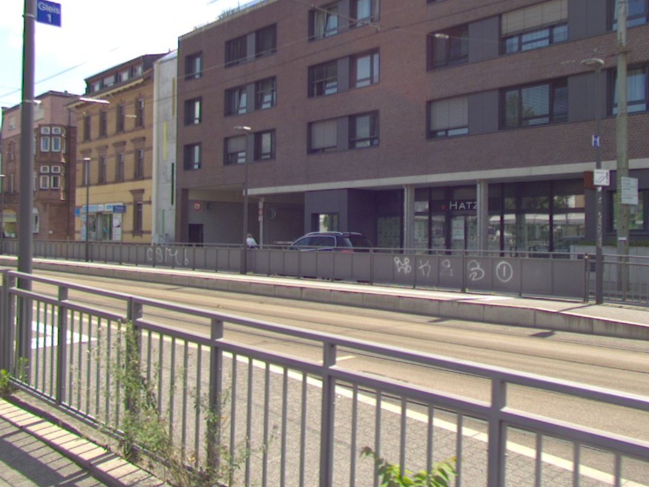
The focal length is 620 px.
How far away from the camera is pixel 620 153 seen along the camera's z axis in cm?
1779

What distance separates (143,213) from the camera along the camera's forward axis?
148ft

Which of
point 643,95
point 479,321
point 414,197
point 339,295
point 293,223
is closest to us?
point 479,321

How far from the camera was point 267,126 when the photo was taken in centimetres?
3454

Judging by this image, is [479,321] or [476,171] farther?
[476,171]

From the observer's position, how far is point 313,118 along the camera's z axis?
31.8 meters

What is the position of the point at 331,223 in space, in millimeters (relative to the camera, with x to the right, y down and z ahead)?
(373, -987, 31330)

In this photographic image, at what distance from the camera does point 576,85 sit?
21998 mm

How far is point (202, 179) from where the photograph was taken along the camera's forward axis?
39.2m

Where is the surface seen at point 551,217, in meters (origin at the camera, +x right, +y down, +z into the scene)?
(9.12, -1.01, 24.83)

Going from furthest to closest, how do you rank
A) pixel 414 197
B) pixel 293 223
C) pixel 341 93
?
pixel 293 223, pixel 341 93, pixel 414 197

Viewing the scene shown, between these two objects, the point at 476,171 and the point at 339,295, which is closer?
the point at 339,295

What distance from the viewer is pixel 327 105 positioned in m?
31.1

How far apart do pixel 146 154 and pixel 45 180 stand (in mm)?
18697

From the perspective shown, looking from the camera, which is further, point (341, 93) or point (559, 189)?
point (341, 93)

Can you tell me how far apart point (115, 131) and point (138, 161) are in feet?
13.9

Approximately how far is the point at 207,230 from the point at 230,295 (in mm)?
26940

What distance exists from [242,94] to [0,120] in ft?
142

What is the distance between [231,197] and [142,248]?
745 cm

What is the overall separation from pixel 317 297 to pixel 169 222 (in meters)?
30.2

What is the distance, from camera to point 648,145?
2020 centimetres

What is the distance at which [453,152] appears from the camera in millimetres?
25675

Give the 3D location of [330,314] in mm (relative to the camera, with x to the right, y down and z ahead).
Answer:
(130, 1375, 12441)
